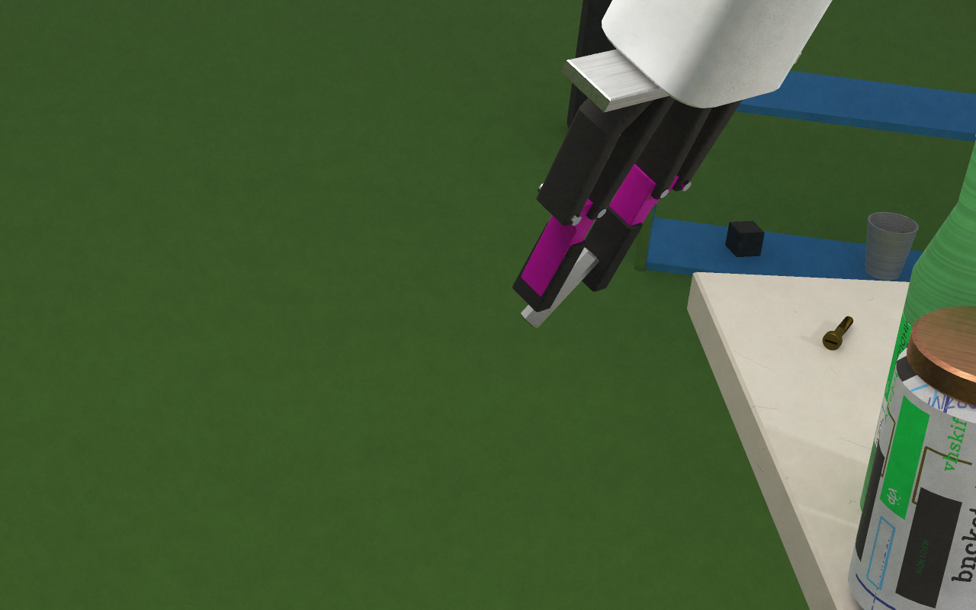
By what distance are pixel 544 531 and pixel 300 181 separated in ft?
3.115

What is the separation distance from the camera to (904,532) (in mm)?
939

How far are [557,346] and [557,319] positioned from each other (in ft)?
0.248

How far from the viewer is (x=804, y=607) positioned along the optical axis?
7.177ft

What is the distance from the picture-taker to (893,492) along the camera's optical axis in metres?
0.940

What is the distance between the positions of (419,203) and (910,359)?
6.912ft

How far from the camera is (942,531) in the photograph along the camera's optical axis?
36.50 inches

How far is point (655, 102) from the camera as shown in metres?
0.734

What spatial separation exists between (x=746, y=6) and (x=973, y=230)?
32.8cm

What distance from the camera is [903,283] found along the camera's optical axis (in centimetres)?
131.5

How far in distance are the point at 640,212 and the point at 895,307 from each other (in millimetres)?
526

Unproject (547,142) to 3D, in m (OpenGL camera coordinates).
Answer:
(0.096, 0.264, -3.269)

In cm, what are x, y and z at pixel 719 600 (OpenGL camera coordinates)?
(25.0, -32.0, -218.2)

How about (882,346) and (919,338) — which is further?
(882,346)

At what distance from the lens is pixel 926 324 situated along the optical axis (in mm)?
937

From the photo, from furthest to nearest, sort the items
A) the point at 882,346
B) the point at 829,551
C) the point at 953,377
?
the point at 882,346 → the point at 829,551 → the point at 953,377

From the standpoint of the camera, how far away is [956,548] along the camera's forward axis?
3.046ft

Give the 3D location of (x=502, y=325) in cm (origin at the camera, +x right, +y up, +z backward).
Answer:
(2.0, -2.7, -269.2)

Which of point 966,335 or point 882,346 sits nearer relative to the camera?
point 966,335

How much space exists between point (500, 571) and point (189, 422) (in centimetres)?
44.5

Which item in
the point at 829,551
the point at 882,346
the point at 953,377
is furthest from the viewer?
the point at 882,346

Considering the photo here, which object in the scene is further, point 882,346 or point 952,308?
point 882,346

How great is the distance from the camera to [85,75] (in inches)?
130.36
